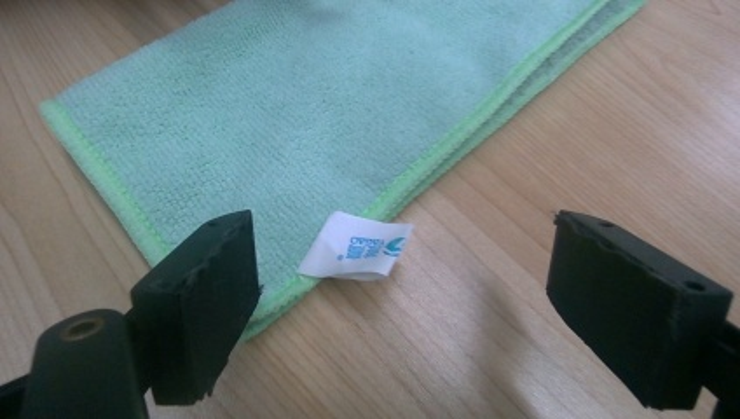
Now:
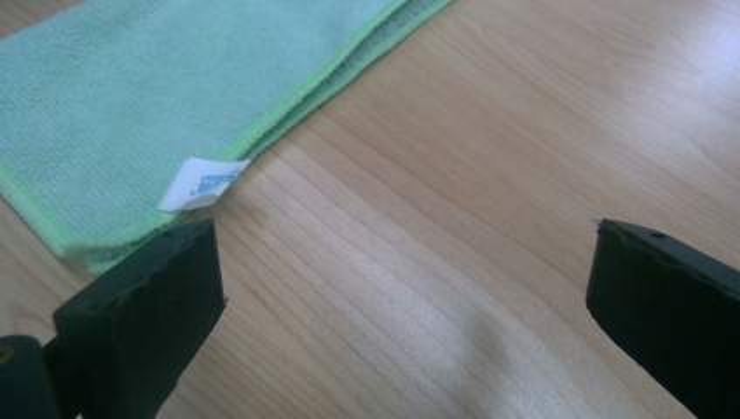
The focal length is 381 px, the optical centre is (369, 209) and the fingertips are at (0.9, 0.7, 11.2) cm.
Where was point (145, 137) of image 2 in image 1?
[283, 178]
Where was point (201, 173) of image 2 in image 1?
[350, 233]
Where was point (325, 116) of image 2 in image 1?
[478, 161]
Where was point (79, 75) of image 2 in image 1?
[207, 96]
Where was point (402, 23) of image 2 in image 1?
[567, 51]
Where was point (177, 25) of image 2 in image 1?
[311, 41]
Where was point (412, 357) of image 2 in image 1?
out of view
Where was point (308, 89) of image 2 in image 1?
[467, 132]
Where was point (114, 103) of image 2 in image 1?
[244, 132]
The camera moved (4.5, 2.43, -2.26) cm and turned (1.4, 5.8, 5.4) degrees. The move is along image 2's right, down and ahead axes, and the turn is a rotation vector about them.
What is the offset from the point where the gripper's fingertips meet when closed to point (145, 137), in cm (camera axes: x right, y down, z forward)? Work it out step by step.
In image 1: (283, 178)
Lens distortion: small
Without the rotation = (283, 178) rotated by (-1.4, -5.8, -5.4) degrees = (239, 197)
Parallax in x = 239 − 145 = 94 px
Pixels from centre = 239 − 369 = -130 px
Depth = (focal length × move right − pixels from centre × move ahead) / parallax = (381 × 4.5 − (-130) × (-2.26)) / 94 = (1714.5 − 293.8) / 94 = 1420.7 / 94 = 15.1 cm
Right of the camera = (x − centre x) × depth / focal length = (145 − 369) × 15.1 / 381 = -8.9 cm
Down from the camera = (y − centre y) × depth / focal length = (137 − 209) × 15.1 / 381 = -2.9 cm
From the fingertips = (right, down, depth) − fingertips = (-8.9, -2.9, 15.1) − (0.9, 0.7, 11.2) = (-9.8, -3.6, 3.9) cm
If I closed now, would that point be between the fingertips? no
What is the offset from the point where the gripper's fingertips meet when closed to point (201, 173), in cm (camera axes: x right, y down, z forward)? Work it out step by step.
In image 1: (350, 233)
Lens distortion: small
Without the rotation = (350, 233) rotated by (-1.4, -5.8, -5.4) degrees = (314, 246)
Parallax in x = 314 − 201 = 113 px
Pixels from centre = 314 − 369 = -55 px
Depth = (focal length × move right − pixels from centre × move ahead) / parallax = (381 × 4.5 − (-55) × (-2.26)) / 113 = (1714.5 − 124.3) / 113 = 1590.2 / 113 = 14.1 cm
Right of the camera = (x − centre x) × depth / focal length = (201 − 369) × 14.1 / 381 = -6.2 cm
Down from the camera = (y − centre y) × depth / focal length = (173 − 209) × 14.1 / 381 = -1.3 cm
From the fingertips = (right, down, depth) − fingertips = (-6.2, -1.3, 14.1) − (0.9, 0.7, 11.2) = (-7.1, -2.0, 2.9) cm
If I closed now, would that point be between the fingertips? no
